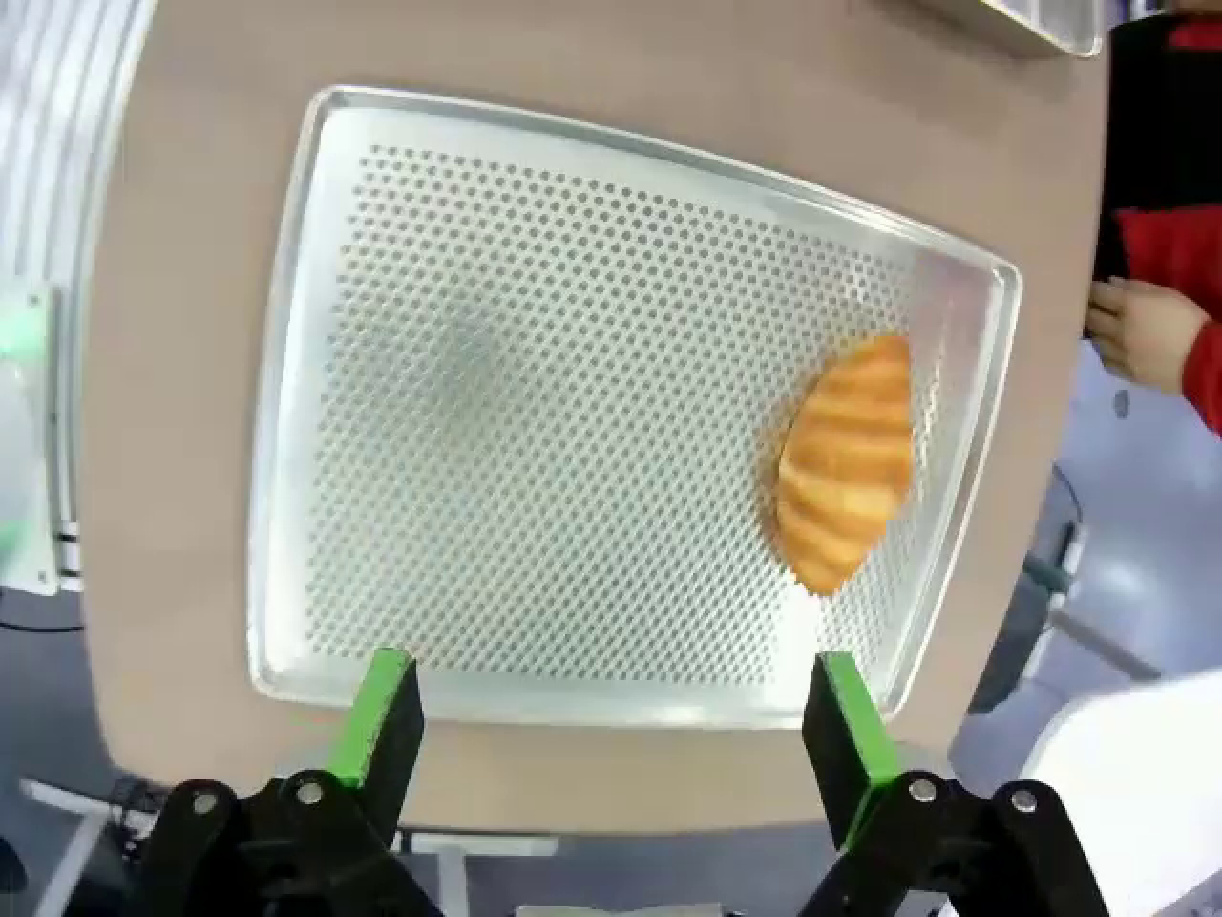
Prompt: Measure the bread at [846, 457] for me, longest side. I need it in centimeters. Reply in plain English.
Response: 13.2 centimeters or so.

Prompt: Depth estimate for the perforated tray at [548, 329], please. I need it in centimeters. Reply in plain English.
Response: Roughly 32.6 centimeters.

